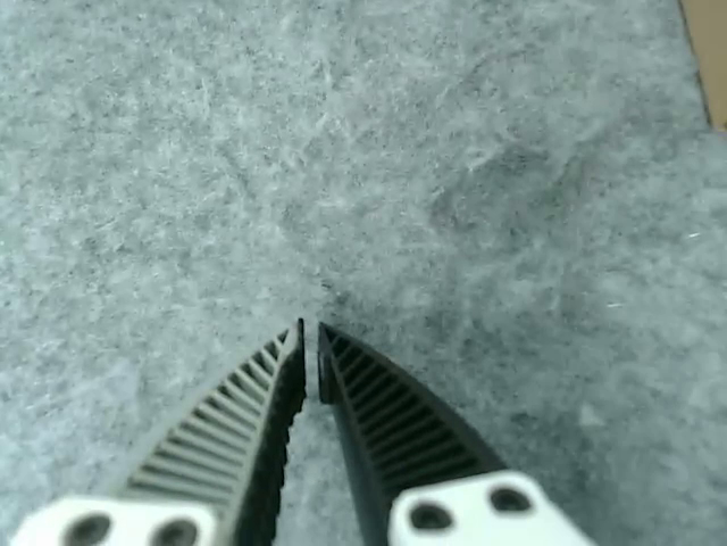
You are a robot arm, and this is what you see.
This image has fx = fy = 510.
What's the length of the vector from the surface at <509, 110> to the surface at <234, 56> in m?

about 0.088 m

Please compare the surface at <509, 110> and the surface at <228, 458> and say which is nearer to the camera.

the surface at <228, 458>

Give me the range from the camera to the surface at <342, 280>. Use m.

about 0.147 m

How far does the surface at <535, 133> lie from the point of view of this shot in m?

about 0.153 m

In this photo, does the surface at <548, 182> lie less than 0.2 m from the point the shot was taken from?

yes

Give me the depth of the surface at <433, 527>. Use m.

about 0.073 m

